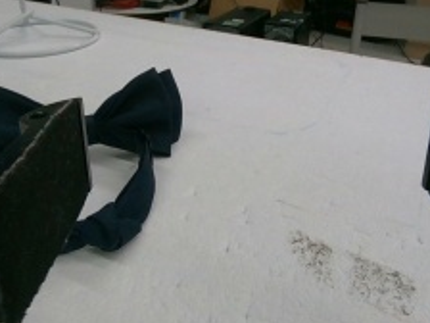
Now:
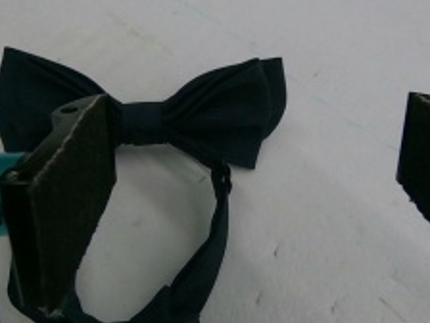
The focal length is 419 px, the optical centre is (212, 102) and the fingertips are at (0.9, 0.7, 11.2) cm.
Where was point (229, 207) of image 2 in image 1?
[154, 164]
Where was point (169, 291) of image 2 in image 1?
[114, 205]
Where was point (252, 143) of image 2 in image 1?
[164, 135]
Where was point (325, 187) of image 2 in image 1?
[226, 157]
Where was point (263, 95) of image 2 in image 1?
[164, 95]
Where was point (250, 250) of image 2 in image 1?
[176, 193]
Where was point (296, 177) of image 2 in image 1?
[203, 155]
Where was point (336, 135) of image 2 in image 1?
[229, 133]
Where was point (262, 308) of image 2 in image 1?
[190, 220]
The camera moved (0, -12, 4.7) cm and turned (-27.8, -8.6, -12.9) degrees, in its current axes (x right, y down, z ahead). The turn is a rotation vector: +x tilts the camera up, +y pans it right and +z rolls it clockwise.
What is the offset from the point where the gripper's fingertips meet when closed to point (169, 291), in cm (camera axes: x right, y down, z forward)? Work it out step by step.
Same point in image 1: (114, 205)
Lens distortion: small
Corrected for the turn = (114, 205) rotated by (27.8, 8.6, 12.9) degrees = (182, -18)
Parallax in y = -18 - 291 = -309 px
Pixels from centre = -18 - 102 = -120 px
Depth = (focal length · move down - pixels from centre · move ahead) / parallax = (419 · (-12) - (-120) · 4.7) / (-309) = (-5028 - (-564)) / (-309) = -4464 / (-309) = 14.4 cm
Right of the camera = (x - centre x) · depth / focal length = (169 - 212) · 14.4 / 419 = -1.5 cm
Down from the camera = (y - centre y) · depth / focal length = (291 - 102) · 14.4 / 419 = 6.5 cm
Offset = (right, down, depth) - fingertips = (-1.5, 6.5, 14.4) - (0.9, 0.7, 11.2) = (-2.4, 5.8, 3.2) cm
Is that point where the fingertips would close? no
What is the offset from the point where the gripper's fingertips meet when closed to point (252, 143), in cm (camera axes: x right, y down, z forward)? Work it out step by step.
Same point in image 1: (164, 135)
Lens distortion: small
Corrected for the turn = (164, 135) rotated by (27.8, 8.6, 12.9) degrees = (244, -82)
Parallax in y = -82 - 143 = -225 px
Pixels from centre = -82 - 102 = -184 px
Depth = (focal length · move down - pixels from centre · move ahead) / parallax = (419 · (-12) - (-184) · 4.7) / (-225) = (-5028 - (-864.8)) / (-225) = -4163.2 / (-225) = 18.5 cm
Right of the camera = (x - centre x) · depth / focal length = (252 - 212) · 18.5 / 419 = 1.8 cm
Down from the camera = (y - centre y) · depth / focal length = (143 - 102) · 18.5 / 419 = 1.8 cm
Offset = (right, down, depth) - fingertips = (1.8, 1.8, 18.5) - (0.9, 0.7, 11.2) = (0.9, 1.1, 7.3) cm
Is that point where the fingertips would close? no
